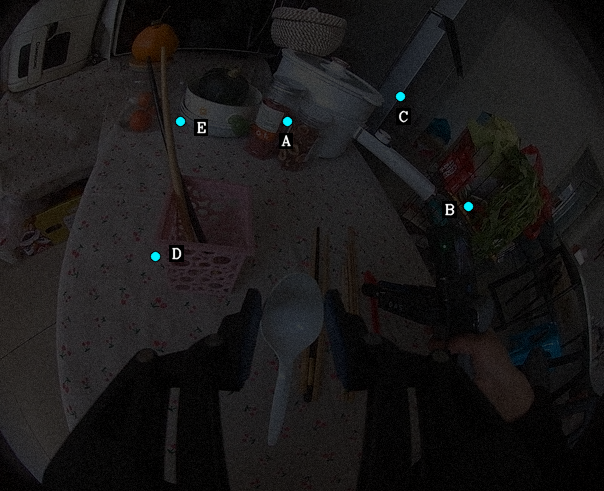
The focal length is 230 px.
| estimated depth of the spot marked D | 23.0 centimeters |
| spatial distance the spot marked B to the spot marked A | 44.9 centimeters |
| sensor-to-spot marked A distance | 34.4 centimeters |
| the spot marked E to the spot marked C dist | 56.3 centimeters |
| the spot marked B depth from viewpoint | 43.2 centimeters |
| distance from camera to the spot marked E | 36.9 centimeters |
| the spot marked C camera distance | 50.9 centimeters |
